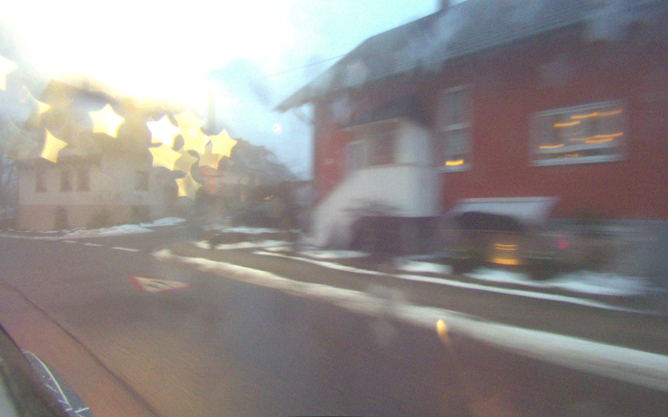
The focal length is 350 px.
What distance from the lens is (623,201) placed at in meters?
7.11

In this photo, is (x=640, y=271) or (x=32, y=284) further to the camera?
(x=32, y=284)

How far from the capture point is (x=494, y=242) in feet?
28.9

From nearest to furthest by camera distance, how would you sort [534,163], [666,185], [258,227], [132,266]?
[666,185], [534,163], [132,266], [258,227]

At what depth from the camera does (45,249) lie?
13787mm

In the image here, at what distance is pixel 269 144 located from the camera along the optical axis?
13.1 m

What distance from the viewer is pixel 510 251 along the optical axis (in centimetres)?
862

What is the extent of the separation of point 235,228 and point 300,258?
4.46m

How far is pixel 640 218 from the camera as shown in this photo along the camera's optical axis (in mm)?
6975

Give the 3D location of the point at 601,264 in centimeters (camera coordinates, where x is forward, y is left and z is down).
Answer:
(598, -470, 96)

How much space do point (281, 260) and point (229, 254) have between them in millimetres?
1787

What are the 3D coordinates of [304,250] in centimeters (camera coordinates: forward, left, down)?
(973, 69, 118)

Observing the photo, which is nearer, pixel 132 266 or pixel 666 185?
pixel 666 185

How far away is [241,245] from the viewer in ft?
39.5

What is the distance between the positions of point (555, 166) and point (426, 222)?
3377 mm

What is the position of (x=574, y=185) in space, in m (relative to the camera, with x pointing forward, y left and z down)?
(7.68, -5.43, -0.46)

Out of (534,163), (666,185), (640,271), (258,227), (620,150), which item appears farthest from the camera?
(258,227)

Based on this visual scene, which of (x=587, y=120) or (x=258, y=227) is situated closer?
(x=587, y=120)

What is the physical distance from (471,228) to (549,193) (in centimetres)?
224

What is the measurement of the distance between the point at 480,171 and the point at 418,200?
1.90 meters

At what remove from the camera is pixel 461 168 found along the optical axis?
9336 millimetres

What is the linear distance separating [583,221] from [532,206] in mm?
1892

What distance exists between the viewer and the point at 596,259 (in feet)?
19.7
